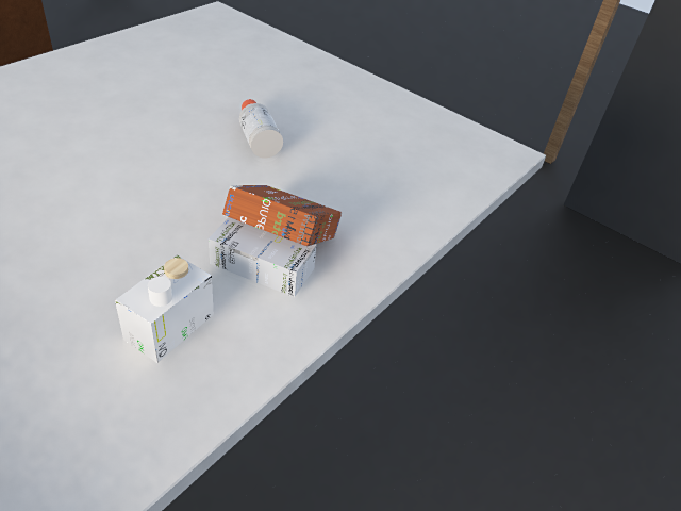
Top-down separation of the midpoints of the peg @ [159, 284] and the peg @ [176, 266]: 4.7 cm
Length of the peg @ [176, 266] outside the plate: 0.8 cm
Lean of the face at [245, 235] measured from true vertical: 90°
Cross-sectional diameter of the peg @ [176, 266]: 2.8 cm
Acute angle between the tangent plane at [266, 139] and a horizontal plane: 90°
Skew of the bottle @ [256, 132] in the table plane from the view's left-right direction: 70°
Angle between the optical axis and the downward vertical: 47°
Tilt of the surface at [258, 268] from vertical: 0°
